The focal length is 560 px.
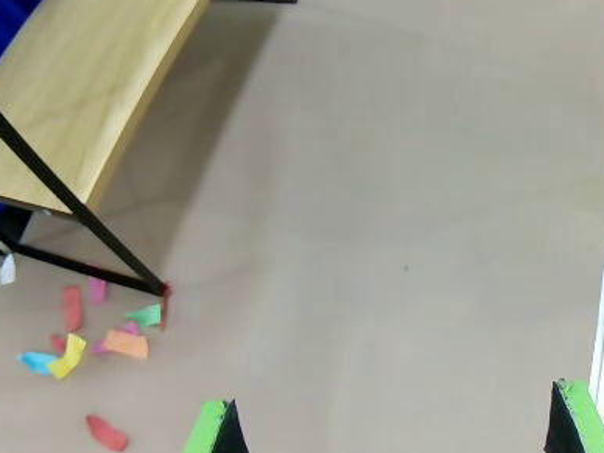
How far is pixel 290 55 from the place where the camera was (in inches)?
25.22

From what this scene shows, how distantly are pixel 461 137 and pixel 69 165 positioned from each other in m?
0.371

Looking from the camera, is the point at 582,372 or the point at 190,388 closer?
the point at 582,372

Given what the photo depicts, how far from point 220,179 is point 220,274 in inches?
4.16

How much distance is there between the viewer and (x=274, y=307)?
50.4 cm

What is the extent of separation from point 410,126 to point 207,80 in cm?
24.6

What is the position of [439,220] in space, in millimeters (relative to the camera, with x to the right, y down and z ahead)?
(128, -6, 514)

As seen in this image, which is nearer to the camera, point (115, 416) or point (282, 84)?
point (115, 416)

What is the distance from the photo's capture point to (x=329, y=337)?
19.00 inches

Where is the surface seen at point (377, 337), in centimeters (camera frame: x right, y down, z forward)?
(6.4, 9.5, 47.5)

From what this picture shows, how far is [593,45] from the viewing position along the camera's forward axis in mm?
580

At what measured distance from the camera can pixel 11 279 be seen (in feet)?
1.876

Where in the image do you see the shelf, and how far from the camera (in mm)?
(87,56), 465 mm

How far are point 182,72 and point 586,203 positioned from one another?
478 millimetres

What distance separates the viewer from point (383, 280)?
0.497 meters

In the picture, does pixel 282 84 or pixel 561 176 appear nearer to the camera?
pixel 561 176

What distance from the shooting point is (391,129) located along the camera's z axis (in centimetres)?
56.8

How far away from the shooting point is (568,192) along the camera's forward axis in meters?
0.503
